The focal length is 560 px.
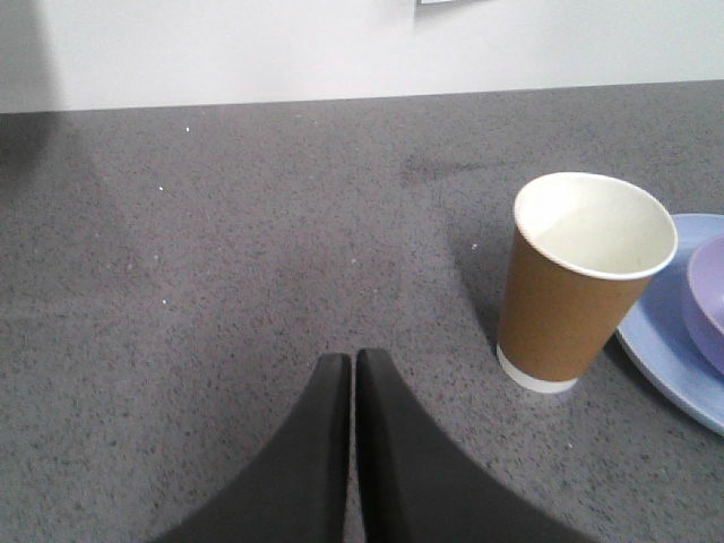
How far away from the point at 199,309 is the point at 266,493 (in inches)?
14.97

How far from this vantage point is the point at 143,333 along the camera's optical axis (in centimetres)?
41.5

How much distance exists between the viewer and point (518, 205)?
32.6 centimetres

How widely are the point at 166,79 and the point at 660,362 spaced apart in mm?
552

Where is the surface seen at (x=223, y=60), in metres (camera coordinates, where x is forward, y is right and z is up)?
(0.622, -0.141, 0.207)

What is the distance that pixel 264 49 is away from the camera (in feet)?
2.030

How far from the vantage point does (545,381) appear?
0.371 metres

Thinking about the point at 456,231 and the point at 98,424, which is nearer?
the point at 98,424

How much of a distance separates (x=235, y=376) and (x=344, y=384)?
12.05 inches

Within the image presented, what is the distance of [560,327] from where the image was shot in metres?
0.327

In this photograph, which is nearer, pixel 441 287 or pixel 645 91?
pixel 441 287

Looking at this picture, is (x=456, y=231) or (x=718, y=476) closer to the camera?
(x=718, y=476)

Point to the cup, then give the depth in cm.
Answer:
[577, 284], 29.6 cm

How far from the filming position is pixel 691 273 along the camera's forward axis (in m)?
0.381

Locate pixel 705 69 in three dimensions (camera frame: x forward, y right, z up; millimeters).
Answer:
(708, 447, 223)

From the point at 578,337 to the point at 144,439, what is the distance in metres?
0.274

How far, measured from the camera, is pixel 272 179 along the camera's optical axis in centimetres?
55.6

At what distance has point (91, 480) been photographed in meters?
0.336
